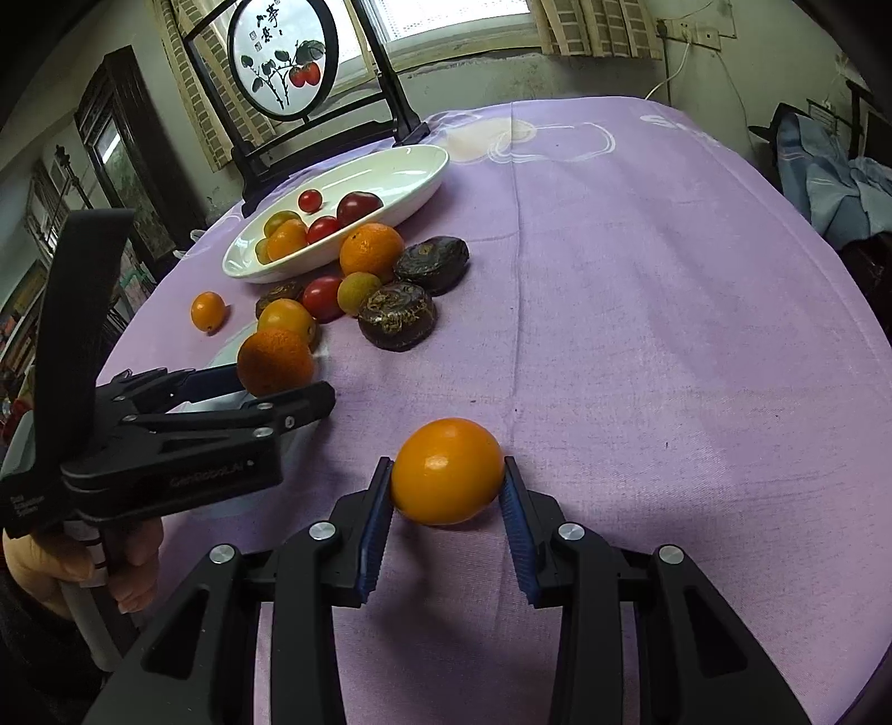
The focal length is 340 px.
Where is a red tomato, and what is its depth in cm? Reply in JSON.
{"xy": [320, 295], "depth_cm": 20.5}
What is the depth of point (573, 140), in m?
0.296
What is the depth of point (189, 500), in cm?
8.2
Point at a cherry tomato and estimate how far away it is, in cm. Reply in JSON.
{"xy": [311, 199], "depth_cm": 34.3}
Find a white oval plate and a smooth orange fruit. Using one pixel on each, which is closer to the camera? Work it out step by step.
White oval plate: at (407, 174), depth ~ 33.3 cm
Smooth orange fruit: at (447, 472), depth ~ 9.9 cm
Depths: 9.9 < 33.3
Closer: smooth orange fruit
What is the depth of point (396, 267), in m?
0.200
